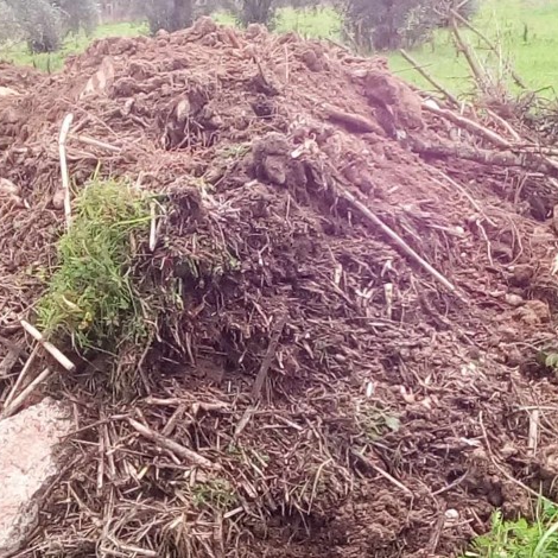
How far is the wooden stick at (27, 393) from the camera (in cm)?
319.9
